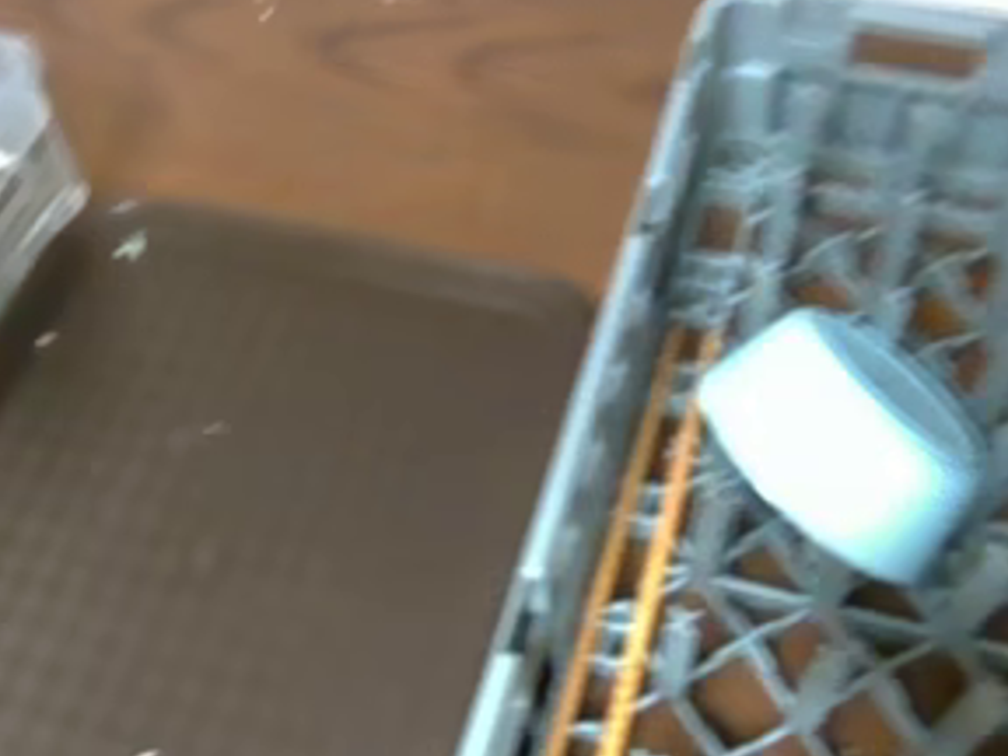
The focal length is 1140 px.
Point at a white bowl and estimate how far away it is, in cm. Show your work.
Position in the image: (845, 435)
Edges: (738, 350), (957, 524)
Apparent size = √((957 − 738)² + (524 − 350)²) = 280 px
True size ≈ 10.3 cm
Distance = focal length × true size ÷ apparent size = 1140 × 10.3 ÷ 280 = 41.9 cm
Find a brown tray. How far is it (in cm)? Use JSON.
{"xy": [162, 659], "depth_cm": 49.5}
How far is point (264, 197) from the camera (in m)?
0.625
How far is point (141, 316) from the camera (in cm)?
58.6
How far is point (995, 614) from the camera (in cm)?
47.1
